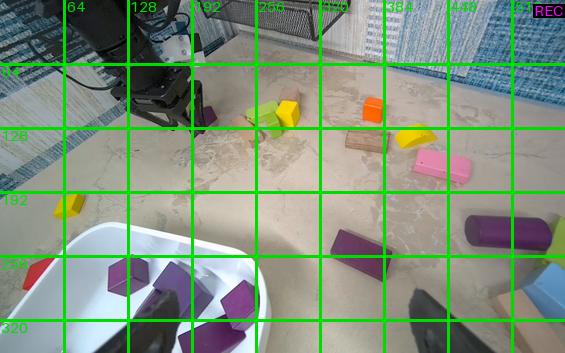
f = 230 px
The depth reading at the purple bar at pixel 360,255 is 24.7 centimetres.
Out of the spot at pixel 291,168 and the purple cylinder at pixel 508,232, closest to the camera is the purple cylinder at pixel 508,232.
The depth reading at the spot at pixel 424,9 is 38.3 centimetres.
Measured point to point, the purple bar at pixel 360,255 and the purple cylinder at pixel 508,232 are 14.1 centimetres apart.
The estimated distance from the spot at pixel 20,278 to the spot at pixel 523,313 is 58.7 centimetres.
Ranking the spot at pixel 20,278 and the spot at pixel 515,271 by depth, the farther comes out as the spot at pixel 20,278.
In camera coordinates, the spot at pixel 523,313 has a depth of 18.9 centimetres.
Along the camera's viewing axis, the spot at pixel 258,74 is 53.0 centimetres out.
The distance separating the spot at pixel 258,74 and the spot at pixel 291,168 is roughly 27.9 centimetres.
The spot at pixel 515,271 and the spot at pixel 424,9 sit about 39.0 centimetres from each other.
